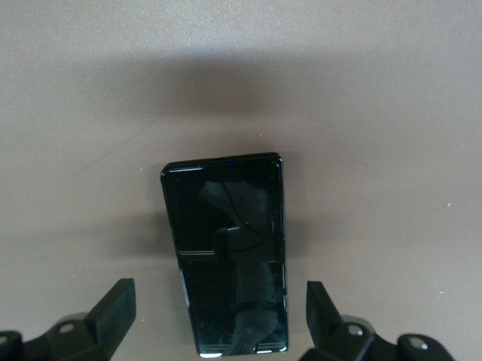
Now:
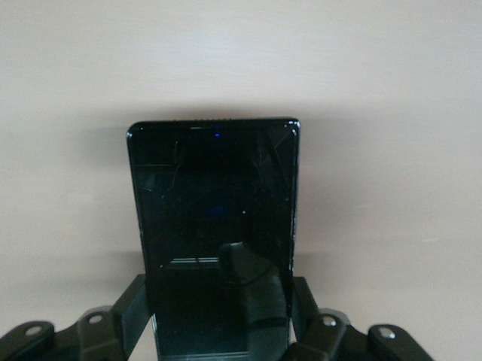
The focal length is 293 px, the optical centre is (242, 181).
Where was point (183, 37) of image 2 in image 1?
out of view
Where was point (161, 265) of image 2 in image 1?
moved
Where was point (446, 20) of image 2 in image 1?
[242, 30]
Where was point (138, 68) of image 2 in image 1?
out of view
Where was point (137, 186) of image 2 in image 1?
moved
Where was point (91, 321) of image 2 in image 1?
on the gripper
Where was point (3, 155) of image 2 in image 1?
out of view
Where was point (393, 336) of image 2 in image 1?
on the gripper
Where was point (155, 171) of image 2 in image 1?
moved
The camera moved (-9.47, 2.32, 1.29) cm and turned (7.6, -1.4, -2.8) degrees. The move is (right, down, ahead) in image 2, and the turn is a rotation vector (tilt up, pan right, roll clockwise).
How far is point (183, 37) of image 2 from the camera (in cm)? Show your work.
Same point in image 1: out of view, so can't triangulate
Estimated depth ~ 14.4 cm
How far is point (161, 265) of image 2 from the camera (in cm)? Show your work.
Same point in image 1: it moved, so can't triangulate
Estimated depth ~ 13.6 cm
